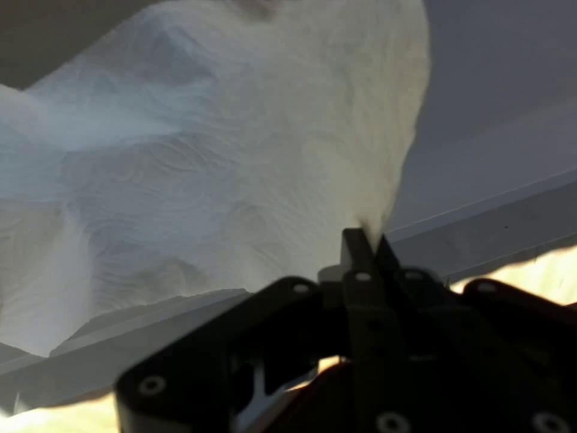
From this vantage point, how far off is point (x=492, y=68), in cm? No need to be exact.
23 cm
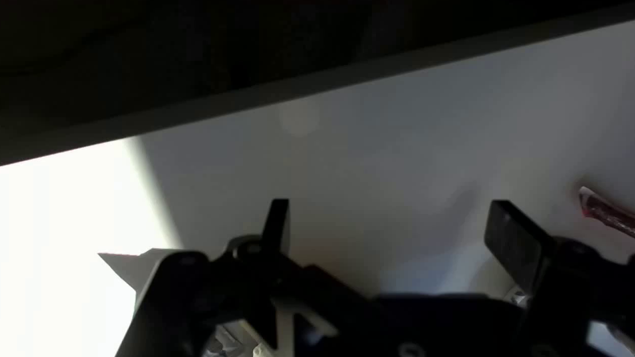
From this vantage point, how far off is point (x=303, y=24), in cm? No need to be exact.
118 cm
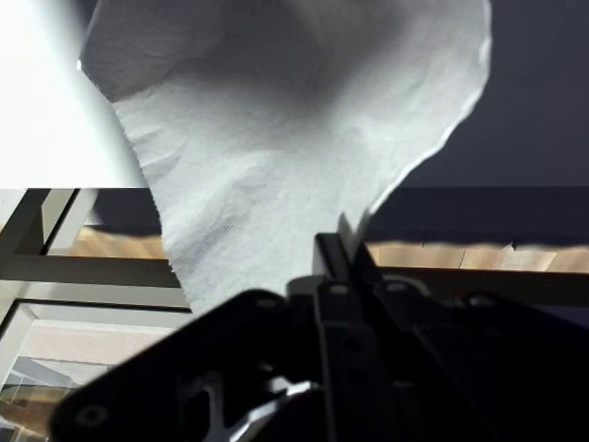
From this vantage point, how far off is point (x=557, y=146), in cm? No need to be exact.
48 cm
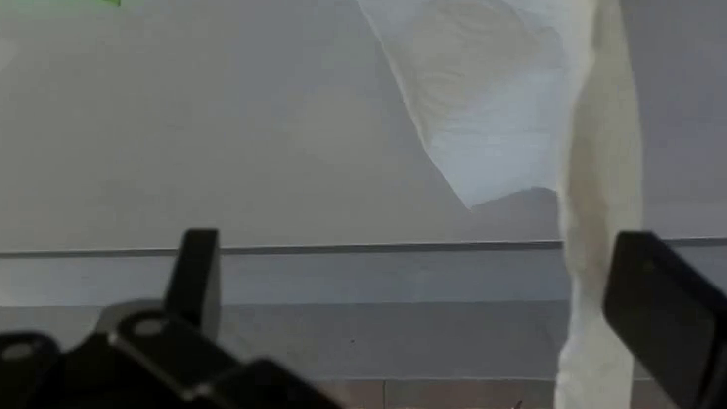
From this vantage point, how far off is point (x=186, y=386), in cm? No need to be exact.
10 cm
